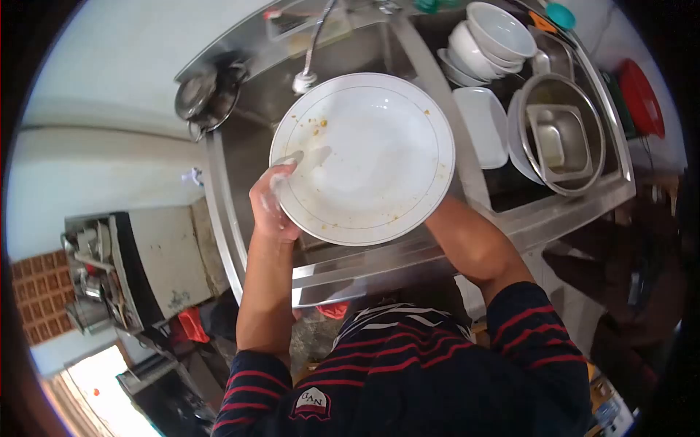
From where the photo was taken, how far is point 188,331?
142.8 centimetres

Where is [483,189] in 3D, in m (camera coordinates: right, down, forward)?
(0.247, -0.064, 0.363)

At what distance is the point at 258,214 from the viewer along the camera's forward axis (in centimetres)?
25.3

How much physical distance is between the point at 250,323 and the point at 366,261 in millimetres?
245

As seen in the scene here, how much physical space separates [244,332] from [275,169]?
258 mm

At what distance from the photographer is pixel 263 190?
24.5cm

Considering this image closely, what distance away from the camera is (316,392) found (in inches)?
8.04

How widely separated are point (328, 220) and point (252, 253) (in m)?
0.120

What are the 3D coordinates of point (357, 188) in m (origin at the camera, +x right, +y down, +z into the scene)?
(0.007, -0.043, 0.270)

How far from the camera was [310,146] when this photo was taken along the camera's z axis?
28.5cm

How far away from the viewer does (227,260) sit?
0.490 meters

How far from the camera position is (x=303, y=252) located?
29.91 inches

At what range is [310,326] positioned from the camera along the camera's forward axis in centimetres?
154.8

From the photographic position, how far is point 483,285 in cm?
31.3

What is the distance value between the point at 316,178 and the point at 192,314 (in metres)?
2.018

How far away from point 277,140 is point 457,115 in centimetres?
32.9

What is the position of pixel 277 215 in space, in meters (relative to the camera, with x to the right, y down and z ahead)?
(-0.089, -0.010, 0.259)
